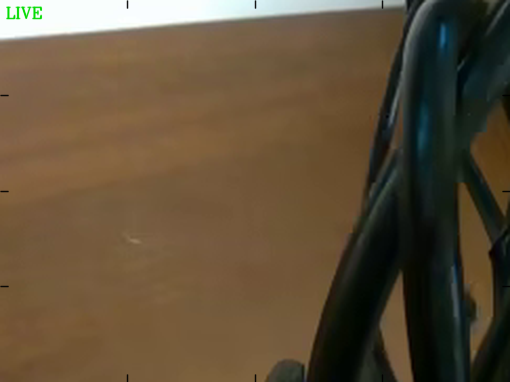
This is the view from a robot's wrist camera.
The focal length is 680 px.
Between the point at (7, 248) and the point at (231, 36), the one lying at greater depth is the point at (231, 36).
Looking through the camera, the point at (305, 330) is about 510mm away.
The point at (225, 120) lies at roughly 602mm from the camera.
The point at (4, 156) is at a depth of 504mm.
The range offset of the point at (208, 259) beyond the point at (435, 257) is 442mm.
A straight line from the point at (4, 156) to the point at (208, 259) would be 161mm long.
